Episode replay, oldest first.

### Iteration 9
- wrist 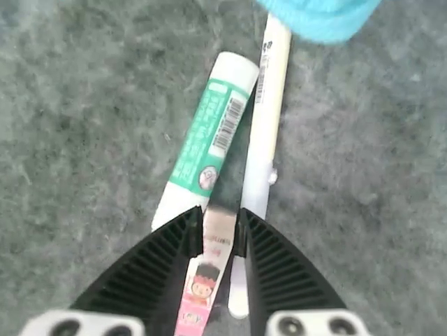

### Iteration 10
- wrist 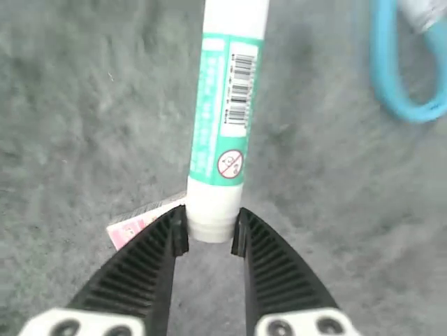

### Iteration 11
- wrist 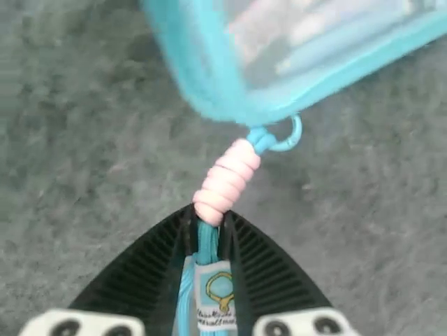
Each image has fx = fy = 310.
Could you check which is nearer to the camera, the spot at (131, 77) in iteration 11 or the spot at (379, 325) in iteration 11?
In the comparison between the spot at (131, 77) in iteration 11 and the spot at (379, 325) in iteration 11, the closer to the camera is the spot at (131, 77) in iteration 11.

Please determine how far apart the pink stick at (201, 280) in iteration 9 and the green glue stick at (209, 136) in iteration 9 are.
The green glue stick at (209, 136) in iteration 9 lies at a distance from the pink stick at (201, 280) in iteration 9 of about 0.063m.

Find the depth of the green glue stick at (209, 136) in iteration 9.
From where the picture was taken, the green glue stick at (209, 136) in iteration 9 is about 0.134m away.

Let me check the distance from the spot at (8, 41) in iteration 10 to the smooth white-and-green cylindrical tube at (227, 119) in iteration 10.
The estimated distance from the smooth white-and-green cylindrical tube at (227, 119) in iteration 10 to the spot at (8, 41) in iteration 10 is 0.137m.

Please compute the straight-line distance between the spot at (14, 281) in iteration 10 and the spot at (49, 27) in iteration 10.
Taking depth into account, the spot at (14, 281) in iteration 10 and the spot at (49, 27) in iteration 10 are 0.152m apart.

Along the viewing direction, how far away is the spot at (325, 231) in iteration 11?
Seen from the camera, the spot at (325, 231) in iteration 11 lies at a depth of 0.216m.

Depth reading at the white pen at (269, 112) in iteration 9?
From where the picture was taken, the white pen at (269, 112) in iteration 9 is about 0.140m away.

